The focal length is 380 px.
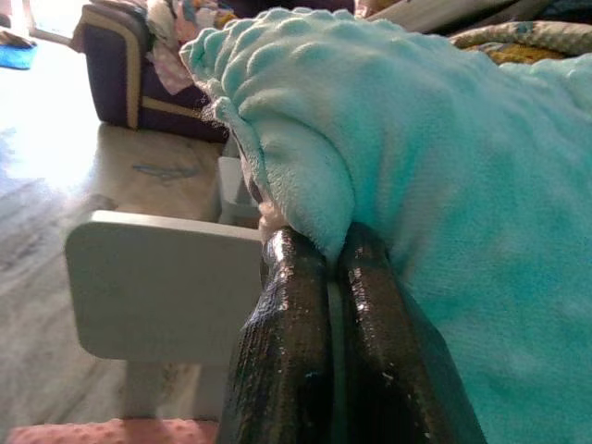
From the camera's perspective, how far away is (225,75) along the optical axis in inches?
5.13

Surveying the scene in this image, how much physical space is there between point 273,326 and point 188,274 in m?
0.38

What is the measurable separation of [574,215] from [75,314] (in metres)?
0.47

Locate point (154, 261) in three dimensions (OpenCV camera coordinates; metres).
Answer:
(-0.156, 0.040, 0.407)

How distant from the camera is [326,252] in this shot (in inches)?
3.32

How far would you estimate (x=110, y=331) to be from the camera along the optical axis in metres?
0.44

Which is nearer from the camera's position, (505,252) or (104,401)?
(505,252)

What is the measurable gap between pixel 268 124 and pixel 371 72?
3.1 centimetres

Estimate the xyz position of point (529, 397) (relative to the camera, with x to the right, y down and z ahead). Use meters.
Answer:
(0.055, 0.041, 0.090)

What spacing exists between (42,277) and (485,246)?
1.25m

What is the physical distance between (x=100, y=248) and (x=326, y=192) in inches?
14.70

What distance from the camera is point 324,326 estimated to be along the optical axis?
0.201 feet

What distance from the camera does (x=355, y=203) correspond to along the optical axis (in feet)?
0.32

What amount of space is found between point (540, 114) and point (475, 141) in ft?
0.16

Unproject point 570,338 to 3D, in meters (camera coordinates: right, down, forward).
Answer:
(0.067, 0.028, 0.093)

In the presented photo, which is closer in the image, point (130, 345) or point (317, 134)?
point (317, 134)

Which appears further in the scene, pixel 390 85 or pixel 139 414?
pixel 139 414

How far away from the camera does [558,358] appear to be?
3.61 inches

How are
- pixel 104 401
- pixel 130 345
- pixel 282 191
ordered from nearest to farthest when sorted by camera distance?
1. pixel 282 191
2. pixel 130 345
3. pixel 104 401

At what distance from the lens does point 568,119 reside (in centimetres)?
13.0

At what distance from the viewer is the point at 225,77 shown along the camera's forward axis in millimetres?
130

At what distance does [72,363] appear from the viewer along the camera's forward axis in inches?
35.66

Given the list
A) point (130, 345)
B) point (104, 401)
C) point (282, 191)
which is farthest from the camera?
point (104, 401)
